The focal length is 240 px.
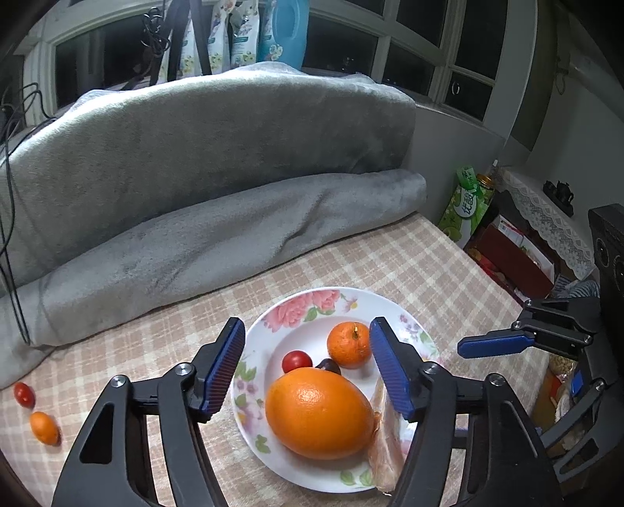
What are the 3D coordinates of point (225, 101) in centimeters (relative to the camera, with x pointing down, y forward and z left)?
(-14.2, 17.3, 7.4)

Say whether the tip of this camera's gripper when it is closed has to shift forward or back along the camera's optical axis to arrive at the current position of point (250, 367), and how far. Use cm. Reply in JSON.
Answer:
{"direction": "forward", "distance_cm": 3.6}

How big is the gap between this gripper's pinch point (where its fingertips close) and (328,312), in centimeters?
8.9

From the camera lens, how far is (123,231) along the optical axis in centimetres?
19.0

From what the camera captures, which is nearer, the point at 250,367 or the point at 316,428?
the point at 316,428

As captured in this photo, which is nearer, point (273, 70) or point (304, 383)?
point (304, 383)

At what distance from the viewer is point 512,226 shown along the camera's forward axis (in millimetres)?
605

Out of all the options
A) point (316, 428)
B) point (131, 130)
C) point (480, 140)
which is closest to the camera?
point (316, 428)

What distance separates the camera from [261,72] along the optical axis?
0.20m

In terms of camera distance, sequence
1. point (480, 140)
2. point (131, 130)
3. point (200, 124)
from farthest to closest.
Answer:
point (480, 140), point (200, 124), point (131, 130)

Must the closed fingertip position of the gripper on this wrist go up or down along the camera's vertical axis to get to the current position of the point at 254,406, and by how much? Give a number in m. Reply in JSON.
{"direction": "down", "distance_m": 0.072}

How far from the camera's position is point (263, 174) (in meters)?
0.25

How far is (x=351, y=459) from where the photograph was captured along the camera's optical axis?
0.426 ft

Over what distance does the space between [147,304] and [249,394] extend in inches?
5.33

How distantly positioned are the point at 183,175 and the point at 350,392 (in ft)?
0.75

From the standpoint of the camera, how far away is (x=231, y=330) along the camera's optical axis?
101 millimetres

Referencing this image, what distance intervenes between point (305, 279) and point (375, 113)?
0.24 meters

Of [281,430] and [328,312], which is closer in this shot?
[281,430]

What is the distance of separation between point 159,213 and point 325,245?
8.07 inches

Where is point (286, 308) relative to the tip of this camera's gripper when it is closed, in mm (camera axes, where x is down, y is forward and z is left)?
(8, 73, 18)

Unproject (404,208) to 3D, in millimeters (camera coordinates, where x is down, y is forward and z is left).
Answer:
(-80, 353, -153)

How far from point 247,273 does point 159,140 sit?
16.4 cm

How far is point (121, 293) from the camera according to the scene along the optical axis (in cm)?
17.5

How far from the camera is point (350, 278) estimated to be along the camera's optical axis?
10.96 inches

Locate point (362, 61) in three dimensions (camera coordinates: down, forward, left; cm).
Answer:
(-106.9, 94.5, -29.9)

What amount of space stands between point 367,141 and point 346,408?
0.32 metres

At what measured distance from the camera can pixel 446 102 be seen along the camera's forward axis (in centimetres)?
135.0
